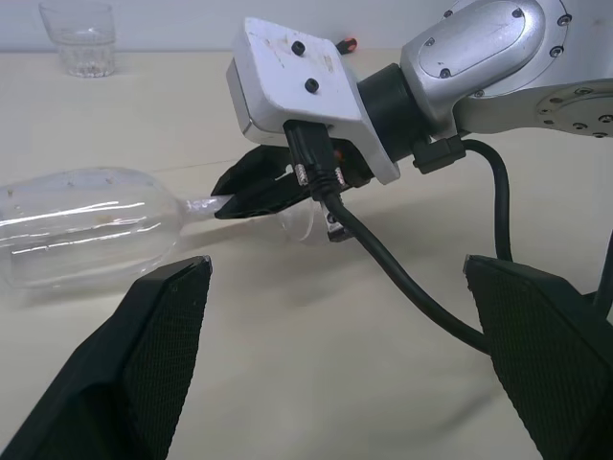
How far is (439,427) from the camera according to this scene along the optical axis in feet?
0.65

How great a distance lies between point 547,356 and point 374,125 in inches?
6.11

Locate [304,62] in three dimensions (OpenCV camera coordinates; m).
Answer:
(-0.002, -0.077, 0.171)

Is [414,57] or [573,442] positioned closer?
[573,442]

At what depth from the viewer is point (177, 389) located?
0.08 metres

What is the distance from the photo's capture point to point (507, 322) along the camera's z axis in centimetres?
8.3

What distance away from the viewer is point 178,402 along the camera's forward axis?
7.8cm

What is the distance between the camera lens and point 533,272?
8.0 centimetres

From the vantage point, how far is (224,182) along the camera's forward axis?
0.26m

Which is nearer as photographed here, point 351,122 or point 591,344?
point 591,344

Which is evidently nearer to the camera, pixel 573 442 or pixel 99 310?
pixel 573 442

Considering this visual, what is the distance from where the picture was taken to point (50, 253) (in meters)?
0.23

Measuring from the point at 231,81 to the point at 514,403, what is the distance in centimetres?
15.7

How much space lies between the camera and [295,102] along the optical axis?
0.16 metres

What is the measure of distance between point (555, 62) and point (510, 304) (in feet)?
0.47

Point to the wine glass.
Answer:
[86, 224]

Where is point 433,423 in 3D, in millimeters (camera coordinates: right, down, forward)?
(67, 104, 201)

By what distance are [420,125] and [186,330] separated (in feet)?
0.55
